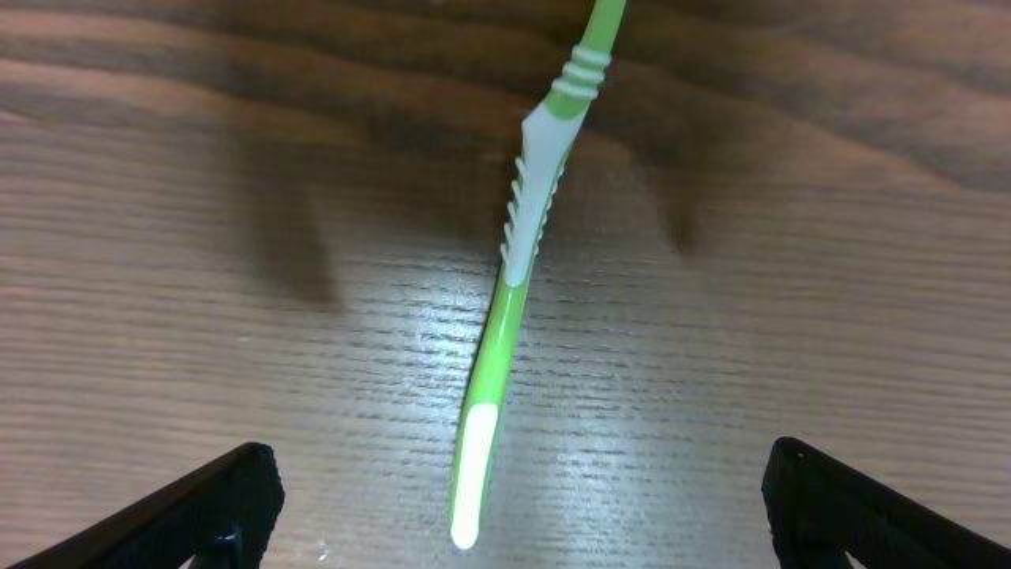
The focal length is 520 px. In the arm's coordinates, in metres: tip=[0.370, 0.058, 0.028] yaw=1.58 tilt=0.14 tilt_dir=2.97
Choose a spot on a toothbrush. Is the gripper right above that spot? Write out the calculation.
Toothbrush: at (553, 124)
Going straight down, the gripper lands at: (502, 381)
Error right in the image ≈ 0.011 m
Error up in the image ≈ 0.060 m
Image right, in the arm's axes = (cos(yaw), sin(yaw)) = (cos(1.58), sin(1.58)) = (-0.009, 1.000)
Image up, in the arm's axes = (-sin(yaw), cos(yaw)) = (-1.000, -0.009)
Move = error right * image right + error up * image up = 0.011 * (-0.009, 1.000) + 0.060 * (-1.000, -0.009) = (-0.060, 0.010) m
New position = tip + move = (0.370, 0.058) + (-0.060, 0.010) = (0.310, 0.068) m
Distance to move = sqrt((-0.060)^2 + 0.010^2) = 0.061 m
Lined up (within 0.02 m)? 0.061 >= 0.02, so no
